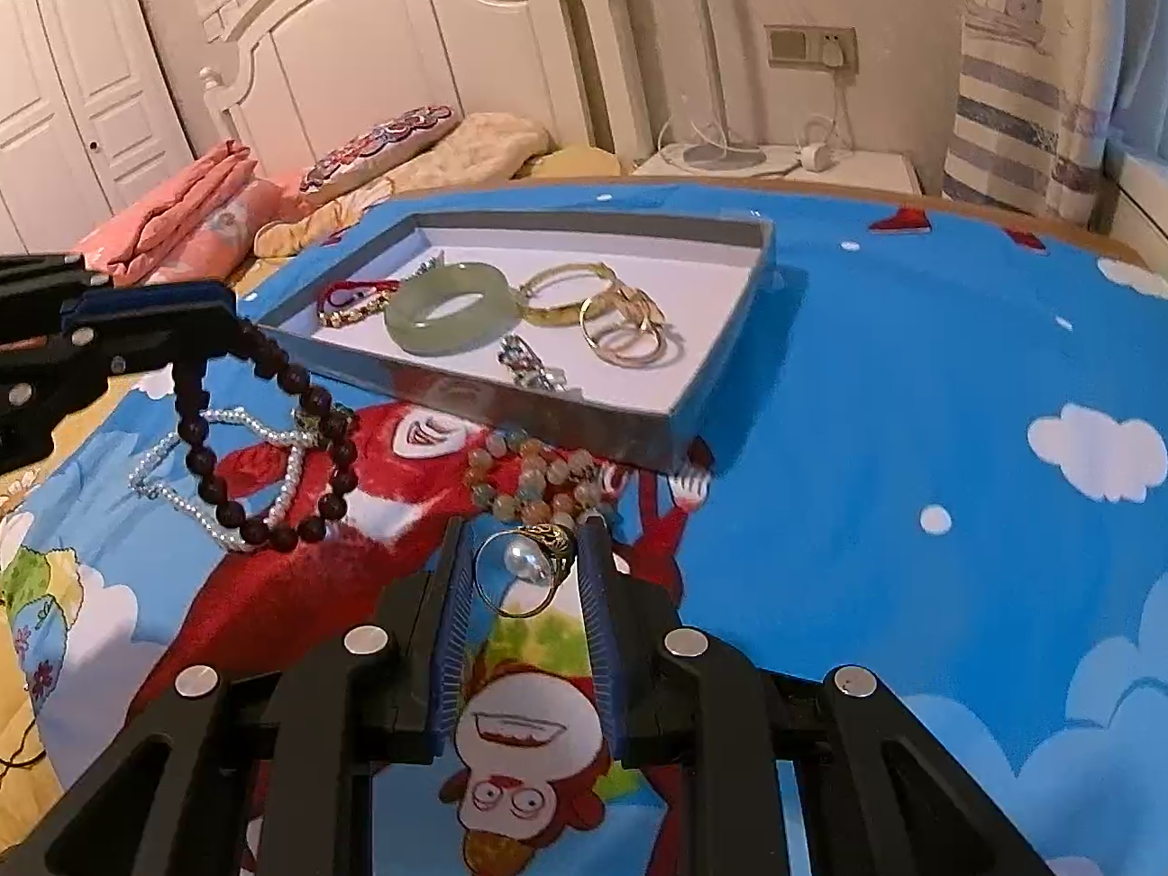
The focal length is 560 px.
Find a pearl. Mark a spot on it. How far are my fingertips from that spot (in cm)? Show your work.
Where the fingertips would meet: pixel (528, 555), depth: about 12.9 cm
Pearl: pixel (527, 563), depth: about 18.4 cm
Ahead = object depth - fingertip depth = 18.4 - 12.9 = 5.5 cm
Right of the fingertips: about 0.0 cm
Down from the fingertips: about 1.8 cm
Straight-line distance = sqrt(ahead^2 + right^2 + down^2) = sqrt(5.5^2 + 0.0^2 + 1.8^2) = 5.8 cm
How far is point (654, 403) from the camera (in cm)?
23.8
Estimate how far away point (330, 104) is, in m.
1.377
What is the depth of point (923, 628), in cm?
12.9
